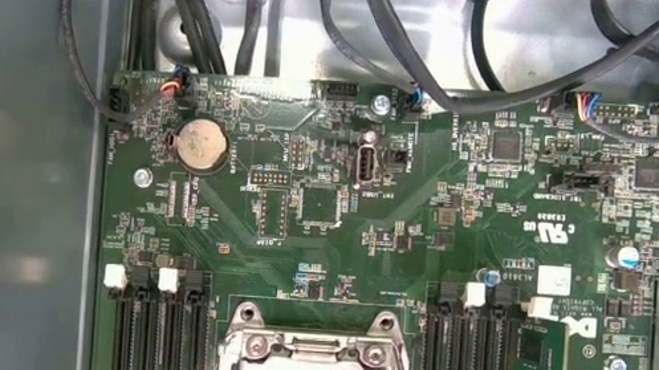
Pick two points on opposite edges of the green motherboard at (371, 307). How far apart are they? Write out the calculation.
Real size ~ 22.4 cm
Edge pixels: (97, 307), (654, 307)
Apparent size = 654 - 97 = 557 px
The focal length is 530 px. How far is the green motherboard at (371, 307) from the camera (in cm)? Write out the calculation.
Distance = focal length * real size / apparent size = 530 * 22.4 / 557 = 21.3 cm
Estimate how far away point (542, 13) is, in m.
0.226
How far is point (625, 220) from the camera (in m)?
0.210
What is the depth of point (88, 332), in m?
0.211
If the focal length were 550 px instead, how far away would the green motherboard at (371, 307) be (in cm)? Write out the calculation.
Distance = focal length * real size / apparent size = 550 * 22.4 / 557 = 22.1 cm
